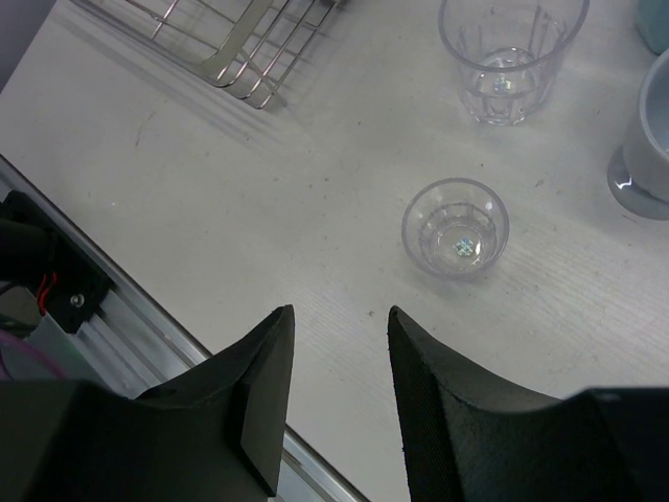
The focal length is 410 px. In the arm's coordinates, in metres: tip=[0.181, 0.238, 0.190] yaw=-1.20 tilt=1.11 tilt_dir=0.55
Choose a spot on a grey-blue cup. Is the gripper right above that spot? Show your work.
Grey-blue cup: at (640, 166)
Where the gripper would land: (421, 325)
Gap right in the picture: about 0.136 m
Gap up in the picture: about 0.083 m
Picture right, in the arm's axes = (cos(yaw), sin(yaw)) = (cos(-1.20), sin(-1.20)) = (0.362, -0.932)
Picture up, in the arm's axes = (-sin(yaw), cos(yaw)) = (0.932, 0.362)
Move = gap right * picture right + gap up * picture up = 0.136 * (0.362, -0.932) + 0.083 * (0.932, 0.362) = (0.127, -0.097) m
Goal = tip + move = (0.181, 0.238) + (0.127, -0.097) = (0.308, 0.141) m
Length of the move = sqrt(0.127^2 + (-0.097)^2) = 0.160 m
Lined up (within 0.02 m)? 0.160 >= 0.02, so no
